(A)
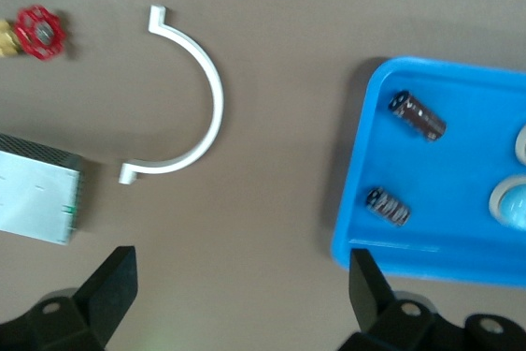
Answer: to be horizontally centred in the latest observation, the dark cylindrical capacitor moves left.
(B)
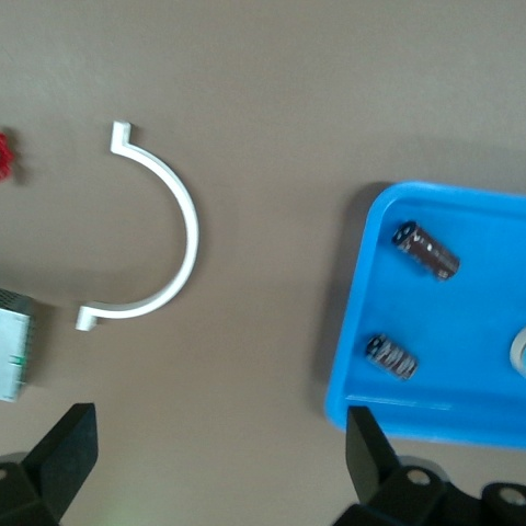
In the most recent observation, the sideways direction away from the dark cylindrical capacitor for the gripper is left.
